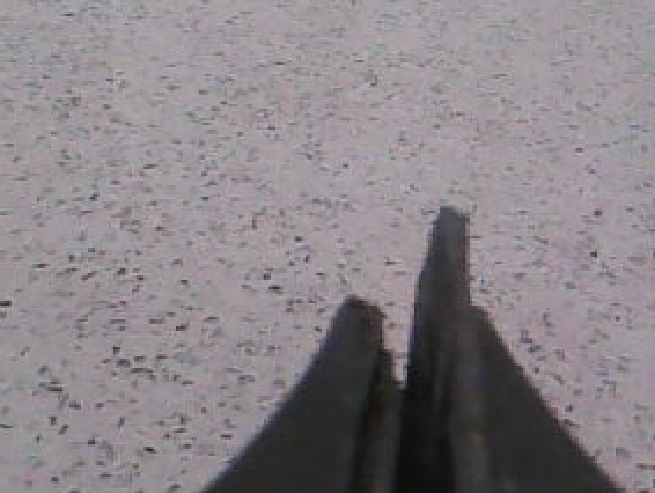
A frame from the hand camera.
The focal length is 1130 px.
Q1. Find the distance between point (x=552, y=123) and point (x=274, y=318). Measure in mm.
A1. 125 mm.

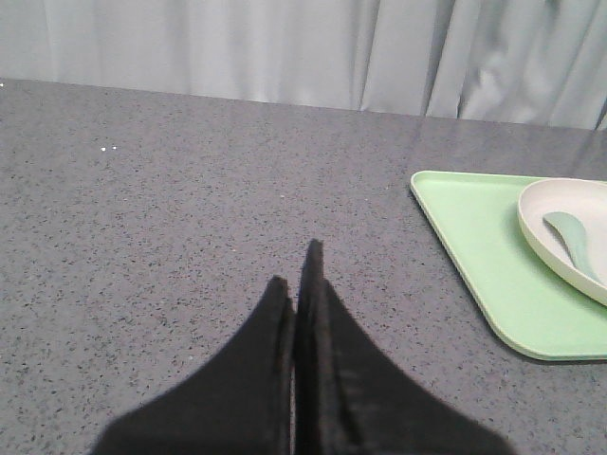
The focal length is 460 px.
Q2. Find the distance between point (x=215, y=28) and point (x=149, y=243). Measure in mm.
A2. 363 mm.

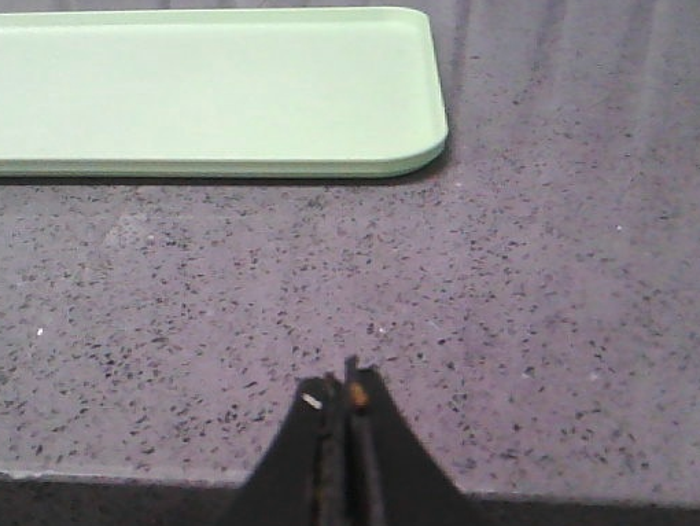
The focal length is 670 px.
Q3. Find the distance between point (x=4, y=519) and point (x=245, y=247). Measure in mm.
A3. 122 mm.

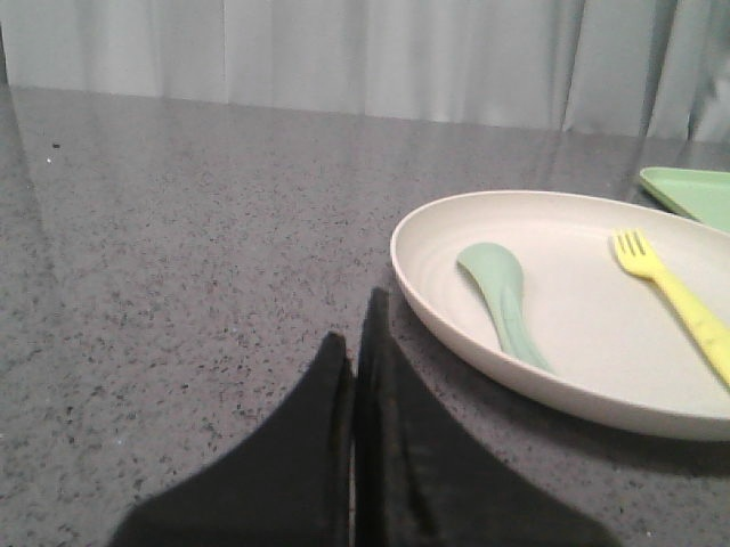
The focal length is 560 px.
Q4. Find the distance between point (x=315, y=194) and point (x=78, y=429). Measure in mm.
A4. 275 mm.

